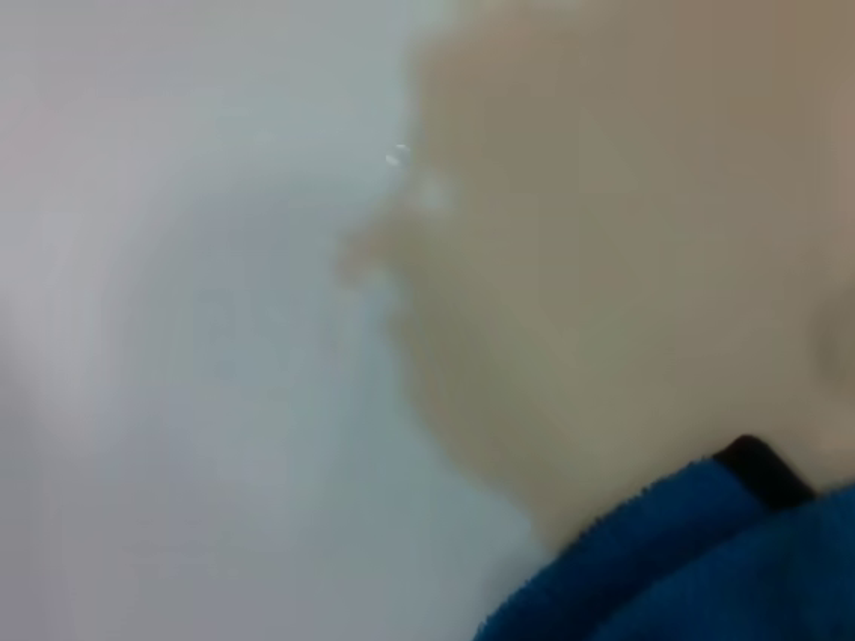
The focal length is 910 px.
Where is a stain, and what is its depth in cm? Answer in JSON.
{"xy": [605, 233], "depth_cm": 18.7}
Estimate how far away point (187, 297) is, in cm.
19.2
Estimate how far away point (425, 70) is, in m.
0.191
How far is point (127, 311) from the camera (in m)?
0.193
